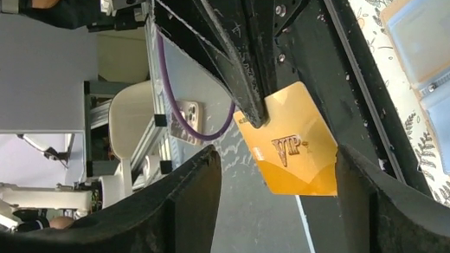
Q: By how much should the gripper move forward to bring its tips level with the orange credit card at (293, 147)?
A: I'd say 1.2 cm.
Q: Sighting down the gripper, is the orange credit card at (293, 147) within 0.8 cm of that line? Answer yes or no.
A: no
